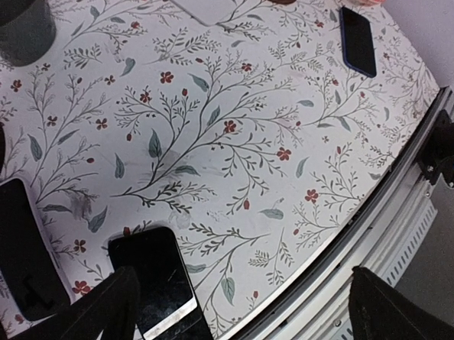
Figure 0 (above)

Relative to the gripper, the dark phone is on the left.
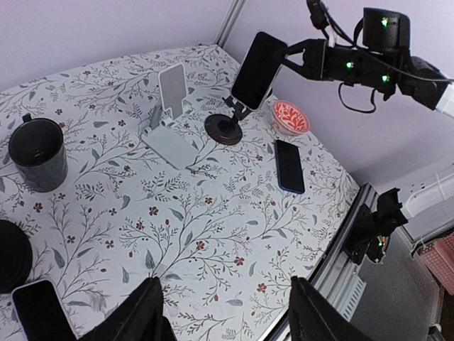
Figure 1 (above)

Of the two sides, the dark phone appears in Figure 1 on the left.
